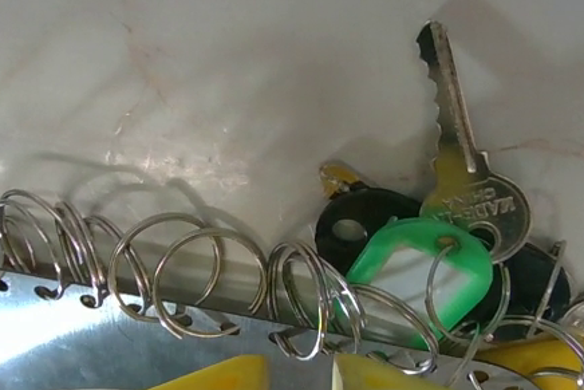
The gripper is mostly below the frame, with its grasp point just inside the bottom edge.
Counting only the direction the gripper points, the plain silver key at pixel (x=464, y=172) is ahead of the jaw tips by 1 cm.
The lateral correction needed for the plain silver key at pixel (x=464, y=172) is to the right.
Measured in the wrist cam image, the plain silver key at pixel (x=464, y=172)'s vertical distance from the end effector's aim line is 4 cm up.
